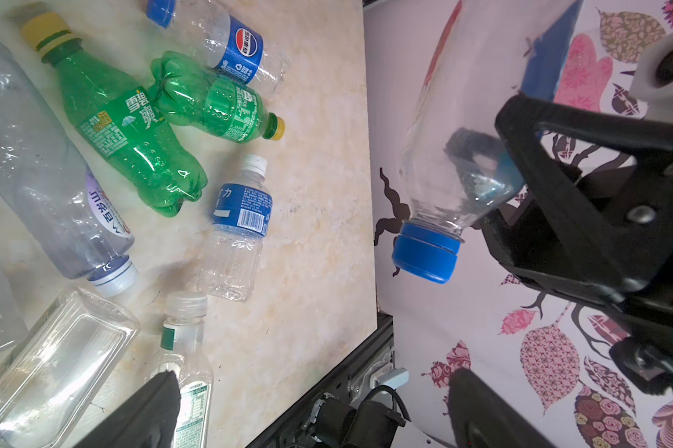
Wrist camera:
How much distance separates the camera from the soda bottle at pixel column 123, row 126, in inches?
9.1
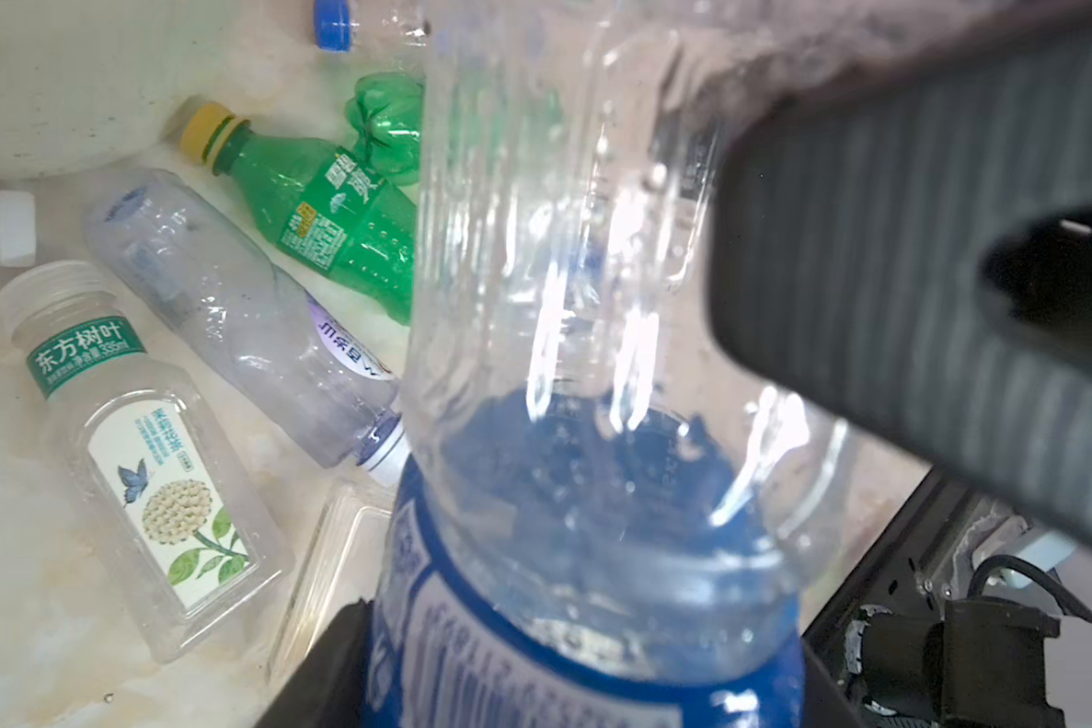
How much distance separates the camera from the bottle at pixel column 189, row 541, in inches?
9.5
